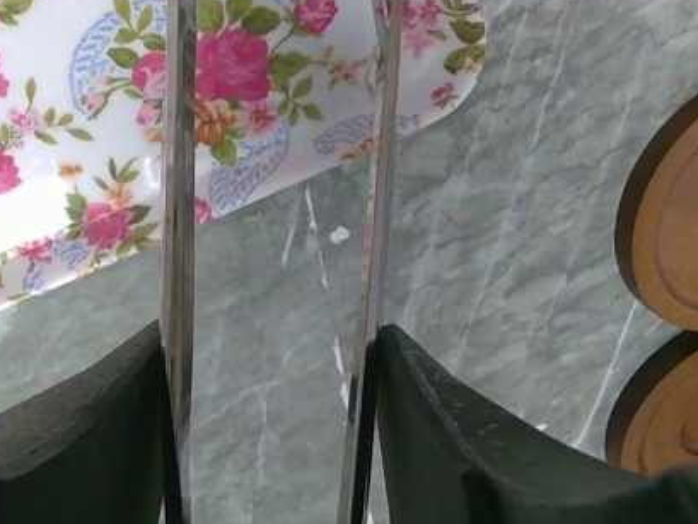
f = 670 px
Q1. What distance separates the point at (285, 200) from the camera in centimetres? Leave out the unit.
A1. 23.1

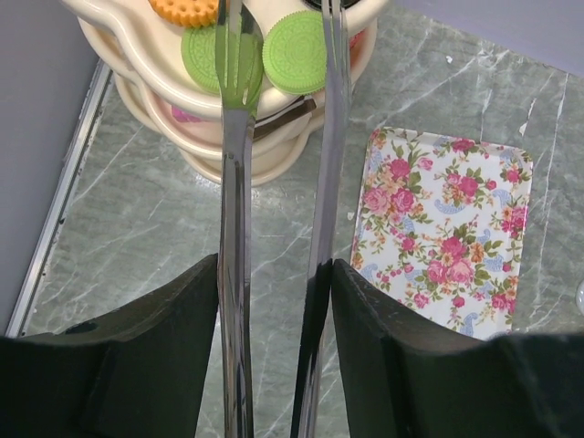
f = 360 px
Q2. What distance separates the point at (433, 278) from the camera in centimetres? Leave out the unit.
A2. 44.9

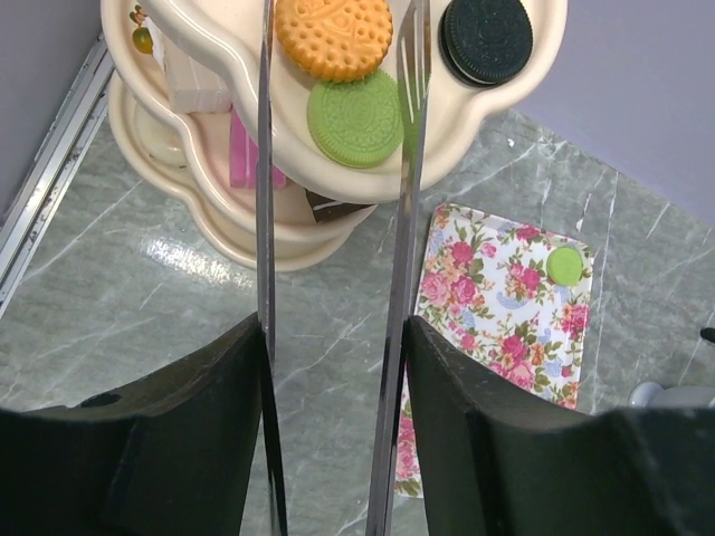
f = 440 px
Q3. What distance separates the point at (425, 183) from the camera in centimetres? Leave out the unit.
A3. 19.6

